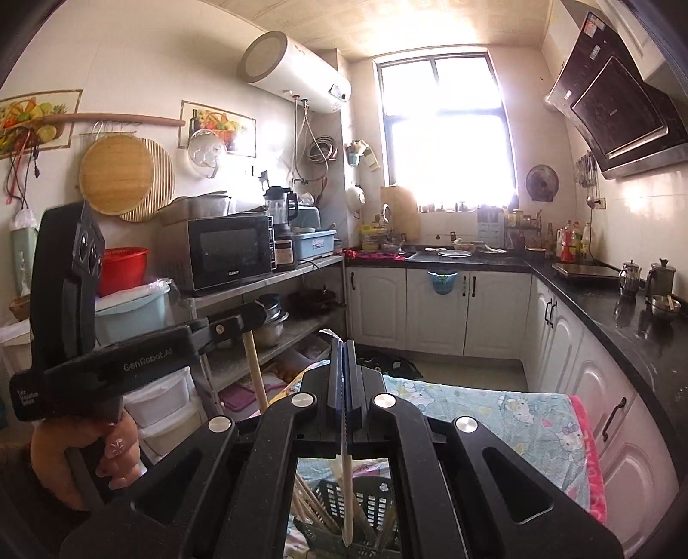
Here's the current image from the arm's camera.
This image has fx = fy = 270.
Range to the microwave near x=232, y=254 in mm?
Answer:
975 mm
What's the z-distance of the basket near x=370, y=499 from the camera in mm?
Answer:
247 mm
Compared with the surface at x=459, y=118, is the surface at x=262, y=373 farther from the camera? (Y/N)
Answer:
N
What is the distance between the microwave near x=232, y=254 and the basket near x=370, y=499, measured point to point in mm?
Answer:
944 mm
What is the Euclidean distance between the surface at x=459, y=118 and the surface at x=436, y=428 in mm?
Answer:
2461 mm
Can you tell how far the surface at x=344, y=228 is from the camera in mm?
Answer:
2057 mm
